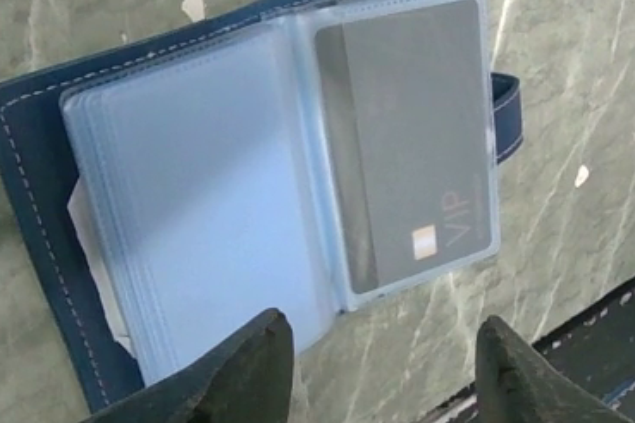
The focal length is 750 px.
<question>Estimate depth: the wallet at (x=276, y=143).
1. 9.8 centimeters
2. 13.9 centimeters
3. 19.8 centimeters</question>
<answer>3. 19.8 centimeters</answer>
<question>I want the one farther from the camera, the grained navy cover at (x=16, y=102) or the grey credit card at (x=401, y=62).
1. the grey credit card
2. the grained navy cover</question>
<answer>1. the grey credit card</answer>
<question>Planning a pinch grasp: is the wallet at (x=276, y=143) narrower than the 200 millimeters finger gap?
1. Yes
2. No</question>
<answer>1. Yes</answer>
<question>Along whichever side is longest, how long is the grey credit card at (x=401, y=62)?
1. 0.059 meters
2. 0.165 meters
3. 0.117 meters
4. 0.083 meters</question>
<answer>4. 0.083 meters</answer>
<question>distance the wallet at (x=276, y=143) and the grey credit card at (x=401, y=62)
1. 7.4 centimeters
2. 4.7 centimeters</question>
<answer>2. 4.7 centimeters</answer>
